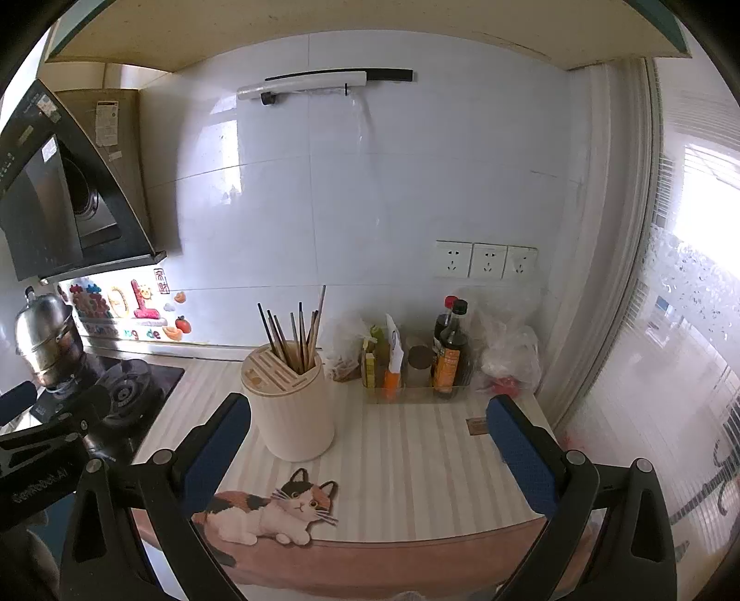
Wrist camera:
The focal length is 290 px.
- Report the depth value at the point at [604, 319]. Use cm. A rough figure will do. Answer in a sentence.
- Relative to the camera, the point at [604, 319] sits at a depth of 45 centimetres.
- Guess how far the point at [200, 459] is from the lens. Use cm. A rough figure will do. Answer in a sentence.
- In this image, the depth of the point at [200, 459] is roughly 7 centimetres.
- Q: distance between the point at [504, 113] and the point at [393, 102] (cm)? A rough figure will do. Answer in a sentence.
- Taking depth into account, the point at [504, 113] and the point at [393, 102] are 23 centimetres apart.
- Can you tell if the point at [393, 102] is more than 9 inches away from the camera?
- yep
